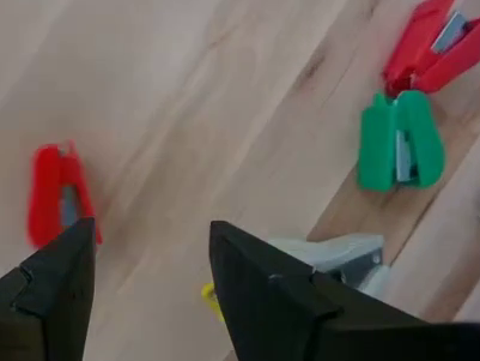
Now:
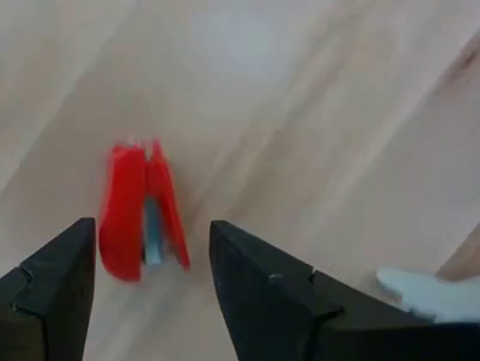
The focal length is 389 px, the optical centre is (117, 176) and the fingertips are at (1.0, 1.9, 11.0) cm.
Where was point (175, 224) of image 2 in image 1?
[88, 210]
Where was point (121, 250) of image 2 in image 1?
[45, 232]
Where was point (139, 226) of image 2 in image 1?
[58, 212]
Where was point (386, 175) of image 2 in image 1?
[259, 163]
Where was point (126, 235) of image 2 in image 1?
[48, 220]
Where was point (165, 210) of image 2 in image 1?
[80, 198]
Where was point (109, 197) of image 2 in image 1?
[33, 189]
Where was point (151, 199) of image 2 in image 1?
[67, 189]
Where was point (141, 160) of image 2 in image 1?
[57, 155]
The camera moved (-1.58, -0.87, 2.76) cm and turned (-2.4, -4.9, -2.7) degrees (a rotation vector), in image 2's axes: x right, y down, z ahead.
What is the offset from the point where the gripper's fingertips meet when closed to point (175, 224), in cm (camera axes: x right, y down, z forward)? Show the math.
Same point in image 1: (88, 210)
Lens distortion: small
With the camera's turn undone = (88, 210) rotated by (2.4, 4.9, 2.7) degrees = (120, 193)
Disparity in x = 120 − 175 = -55 px
Pixels from centre = 120 − 117 = 3 px
Depth = (focal length × move right − pixels from centre × move ahead) / disparity = (389 × (-1.58) − 3 × 2.76) / (-55) = (-614.62 − 8.28) / (-55) = -622.9 / (-55) = 11.3 cm
Right of the camera = (x − centre x) × depth / focal length = (175 − 117) × 11.3 / 389 = 1.7 cm
Down from the camera = (y − centre y) × depth / focal length = (224 − 176) × 11.3 / 389 = 1.4 cm
From the fingertips = (right, down, depth) − fingertips = (1.7, 1.4, 11.3) − (1.0, 1.9, 11.0) = (0.7, -0.5, 0.3) cm
Would closing now pinch that exact spot? yes
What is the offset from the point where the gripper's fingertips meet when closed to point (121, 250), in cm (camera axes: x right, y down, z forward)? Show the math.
Same point in image 1: (45, 232)
Lens distortion: small
With the camera's turn undone = (45, 232) rotated by (2.4, 4.9, 2.7) degrees = (77, 212)
Disparity in x = 77 − 121 = -44 px
Pixels from centre = 77 − 117 = -40 px
Depth = (focal length × move right − pixels from centre × move ahead) / disparity = (389 × (-1.58) − (-40) × 2.76) / (-44) = (-614.62 − (-110.4)) / (-44) = -504.22 / (-44) = 11.5 cm
Right of the camera = (x − centre x) × depth / focal length = (121 − 117) × 11.5 / 389 = 0.1 cm
Down from the camera = (y − centre y) × depth / focal length = (250 − 176) × 11.5 / 389 = 2.2 cm
From the fingertips = (right, down, depth) − fingertips = (0.1, 2.2, 11.5) − (1.0, 1.9, 11.0) = (-0.9, 0.3, 0.5) cm
Would closing now pinch that exact spot? yes
